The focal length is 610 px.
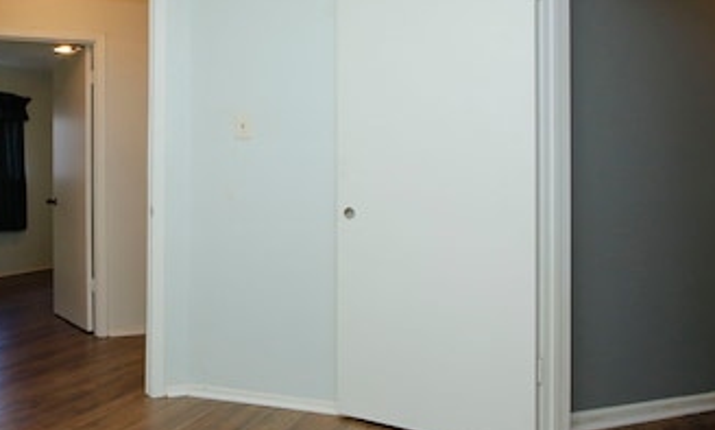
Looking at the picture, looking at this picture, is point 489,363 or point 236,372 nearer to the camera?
point 489,363

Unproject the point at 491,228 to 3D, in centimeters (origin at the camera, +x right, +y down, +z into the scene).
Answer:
(48, 4, 238)

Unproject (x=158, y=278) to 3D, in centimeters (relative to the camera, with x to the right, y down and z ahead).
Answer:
(-95, 30, 285)

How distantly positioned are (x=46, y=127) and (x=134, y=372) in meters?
4.30

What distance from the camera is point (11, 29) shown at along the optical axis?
11.5 feet

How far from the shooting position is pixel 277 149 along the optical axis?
2762 mm

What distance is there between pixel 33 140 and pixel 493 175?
5.68 metres

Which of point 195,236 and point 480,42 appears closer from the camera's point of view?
point 480,42

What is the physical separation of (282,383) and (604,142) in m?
1.74

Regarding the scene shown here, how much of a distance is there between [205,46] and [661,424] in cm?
257

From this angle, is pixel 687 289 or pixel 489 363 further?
pixel 687 289

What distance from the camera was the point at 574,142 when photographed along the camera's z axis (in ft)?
8.60

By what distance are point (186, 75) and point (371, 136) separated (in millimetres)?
971

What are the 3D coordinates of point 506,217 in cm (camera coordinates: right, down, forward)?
(53, 0, 235)

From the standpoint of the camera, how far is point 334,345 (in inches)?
109

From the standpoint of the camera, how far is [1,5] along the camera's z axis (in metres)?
3.48

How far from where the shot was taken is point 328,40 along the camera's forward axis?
266cm

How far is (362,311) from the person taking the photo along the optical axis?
105 inches

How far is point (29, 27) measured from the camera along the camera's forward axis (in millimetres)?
3540

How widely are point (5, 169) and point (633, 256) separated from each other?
19.0 ft

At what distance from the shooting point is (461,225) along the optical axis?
2427mm
